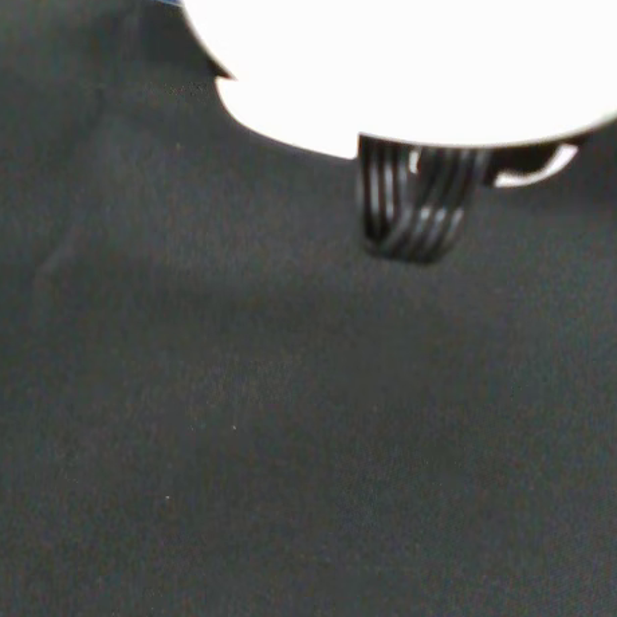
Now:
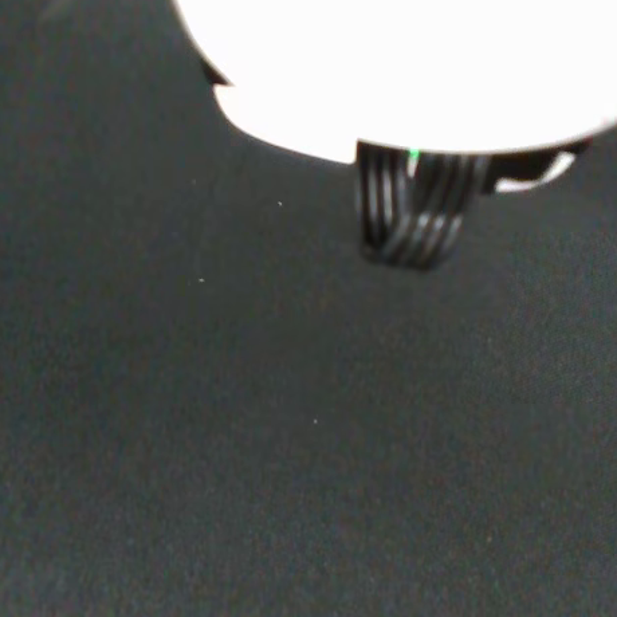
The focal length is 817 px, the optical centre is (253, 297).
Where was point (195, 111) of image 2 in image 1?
[172, 355]
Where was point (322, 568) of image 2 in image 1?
out of view
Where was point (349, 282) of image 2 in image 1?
[302, 504]
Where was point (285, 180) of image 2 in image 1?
[247, 413]
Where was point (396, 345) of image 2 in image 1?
[342, 561]
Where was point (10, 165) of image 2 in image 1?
[18, 405]
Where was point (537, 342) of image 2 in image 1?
[464, 558]
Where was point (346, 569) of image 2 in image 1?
out of view
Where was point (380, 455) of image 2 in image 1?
out of view
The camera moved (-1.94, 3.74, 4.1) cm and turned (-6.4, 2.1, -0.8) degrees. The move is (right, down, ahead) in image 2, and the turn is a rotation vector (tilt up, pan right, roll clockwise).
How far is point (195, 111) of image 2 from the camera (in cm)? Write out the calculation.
Match in image 1: (172, 355)
Lens distortion: small
With the camera's turn undone = (172, 355) rotated by (6.4, -2.1, 0.8) degrees = (142, 262)
Shift in y = 262 - 111 = 151 px
Pixels from centre = 262 - 297 = -35 px
Depth = (focal length × move down - pixels from centre × move ahead) / shift = (817 × 3.74 - (-35) × 4.1) / 151 = (3055.58 - (-143.5)) / 151 = 3199.08 / 151 = 21.2 cm
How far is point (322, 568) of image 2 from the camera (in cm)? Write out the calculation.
Match in image 1: out of view, so can't triangulate
Depth ≈ 19.0 cm
